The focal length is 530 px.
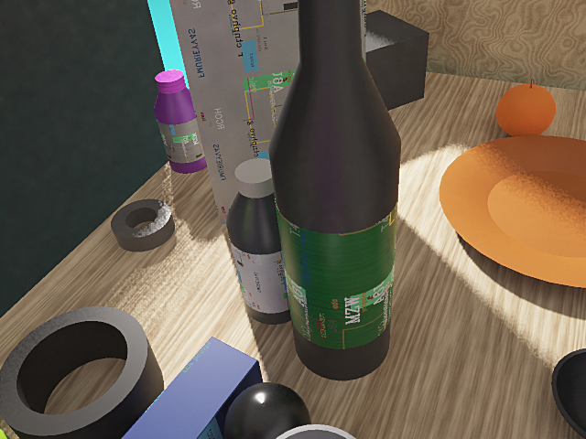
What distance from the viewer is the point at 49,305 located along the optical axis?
18.95 inches

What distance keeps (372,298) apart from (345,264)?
1.66 inches

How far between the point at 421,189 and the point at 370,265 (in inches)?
10.28

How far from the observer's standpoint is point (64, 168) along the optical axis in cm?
83.5

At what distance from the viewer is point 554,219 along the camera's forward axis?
504 mm

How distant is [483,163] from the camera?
22.34 inches

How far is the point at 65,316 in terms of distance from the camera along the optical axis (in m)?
0.405

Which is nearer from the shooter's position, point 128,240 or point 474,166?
point 128,240

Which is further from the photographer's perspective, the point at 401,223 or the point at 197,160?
the point at 197,160

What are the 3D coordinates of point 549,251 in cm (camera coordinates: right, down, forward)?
(22.9, 2.8, 47.5)

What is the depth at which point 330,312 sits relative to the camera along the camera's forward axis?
347 millimetres

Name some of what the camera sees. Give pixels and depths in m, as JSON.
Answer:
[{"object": "bottle", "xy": [258, 244], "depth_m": 0.383}]

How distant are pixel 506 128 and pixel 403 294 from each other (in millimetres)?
268

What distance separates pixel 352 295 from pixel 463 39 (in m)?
0.530

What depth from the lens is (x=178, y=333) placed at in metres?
0.445

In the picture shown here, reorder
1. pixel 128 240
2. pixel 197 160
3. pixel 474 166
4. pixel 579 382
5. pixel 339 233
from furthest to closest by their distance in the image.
pixel 197 160 > pixel 474 166 > pixel 128 240 > pixel 579 382 > pixel 339 233

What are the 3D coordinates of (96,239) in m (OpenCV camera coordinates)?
(-0.201, 0.020, 0.545)

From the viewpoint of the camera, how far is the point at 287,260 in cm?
34.3
